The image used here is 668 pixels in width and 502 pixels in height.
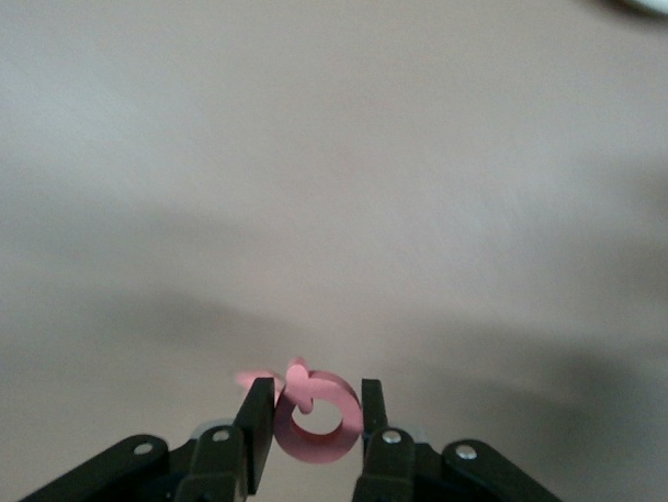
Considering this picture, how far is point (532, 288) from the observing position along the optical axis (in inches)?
11.30

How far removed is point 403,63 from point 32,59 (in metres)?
0.237

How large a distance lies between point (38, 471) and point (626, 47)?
1.596ft

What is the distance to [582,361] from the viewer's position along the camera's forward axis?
29.1 cm

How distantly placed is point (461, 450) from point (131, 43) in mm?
297

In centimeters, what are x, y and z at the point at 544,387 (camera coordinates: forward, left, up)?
(29.2, -14.8, -9.5)

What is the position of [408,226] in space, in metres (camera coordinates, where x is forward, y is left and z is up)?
(0.283, -0.050, 0.016)

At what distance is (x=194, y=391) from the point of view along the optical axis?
0.288 meters

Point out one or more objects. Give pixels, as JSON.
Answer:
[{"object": "red ring-shaped foam letter", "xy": [342, 397]}]

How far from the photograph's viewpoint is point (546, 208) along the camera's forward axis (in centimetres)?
28.4

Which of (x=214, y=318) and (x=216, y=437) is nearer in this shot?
(x=216, y=437)

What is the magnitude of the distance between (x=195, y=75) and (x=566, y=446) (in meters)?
0.359

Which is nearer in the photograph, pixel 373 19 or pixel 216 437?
pixel 216 437

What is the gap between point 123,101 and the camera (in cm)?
27.6

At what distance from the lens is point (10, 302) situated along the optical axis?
11.11 inches

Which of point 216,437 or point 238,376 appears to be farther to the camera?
point 238,376

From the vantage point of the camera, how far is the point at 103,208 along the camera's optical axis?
28.0 centimetres

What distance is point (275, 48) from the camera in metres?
0.276
